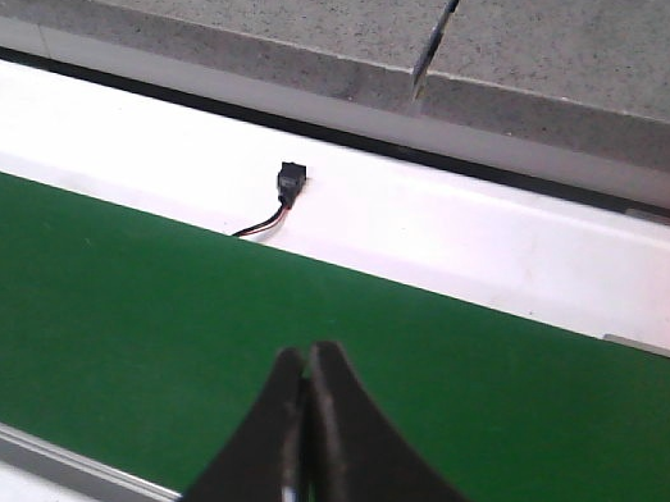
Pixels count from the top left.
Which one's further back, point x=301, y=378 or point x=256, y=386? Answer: point x=256, y=386
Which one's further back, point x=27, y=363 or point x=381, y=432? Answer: point x=27, y=363
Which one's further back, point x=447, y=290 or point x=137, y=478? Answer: point x=447, y=290
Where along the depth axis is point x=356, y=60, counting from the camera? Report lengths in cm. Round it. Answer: 46
